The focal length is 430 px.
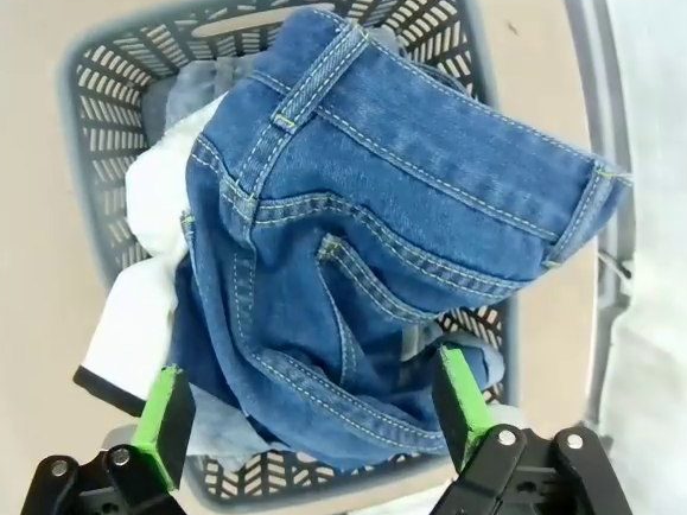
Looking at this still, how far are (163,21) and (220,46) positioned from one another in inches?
2.75

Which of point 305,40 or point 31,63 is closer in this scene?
point 305,40

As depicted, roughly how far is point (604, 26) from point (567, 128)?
1318 millimetres

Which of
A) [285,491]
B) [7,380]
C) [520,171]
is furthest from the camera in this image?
[7,380]

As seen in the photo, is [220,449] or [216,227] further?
[220,449]

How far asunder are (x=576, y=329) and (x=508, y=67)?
27.9 centimetres

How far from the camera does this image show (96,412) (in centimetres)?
34.1

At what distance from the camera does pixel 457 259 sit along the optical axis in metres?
0.177

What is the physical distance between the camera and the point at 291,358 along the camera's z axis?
0.189m

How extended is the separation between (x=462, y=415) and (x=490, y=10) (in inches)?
13.83

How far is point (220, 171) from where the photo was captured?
176 millimetres

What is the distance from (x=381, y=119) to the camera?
6.82 inches

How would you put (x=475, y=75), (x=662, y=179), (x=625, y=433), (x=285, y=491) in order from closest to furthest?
(x=475, y=75) → (x=285, y=491) → (x=662, y=179) → (x=625, y=433)

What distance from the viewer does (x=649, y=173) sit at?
4.093 feet

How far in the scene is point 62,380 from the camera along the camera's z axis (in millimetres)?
328

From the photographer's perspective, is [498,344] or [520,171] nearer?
[520,171]

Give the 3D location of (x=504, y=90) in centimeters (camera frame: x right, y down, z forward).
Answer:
(14.2, -14.6, 34.1)

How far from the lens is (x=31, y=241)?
0.970ft

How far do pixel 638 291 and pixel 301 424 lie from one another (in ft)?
5.563

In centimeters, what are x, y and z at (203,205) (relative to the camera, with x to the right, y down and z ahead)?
(-6.0, -2.2, 17.8)

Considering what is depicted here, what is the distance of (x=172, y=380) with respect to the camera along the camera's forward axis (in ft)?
0.379

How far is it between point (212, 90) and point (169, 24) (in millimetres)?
80

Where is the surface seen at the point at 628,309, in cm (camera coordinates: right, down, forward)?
(114.2, 20.3, 145.6)
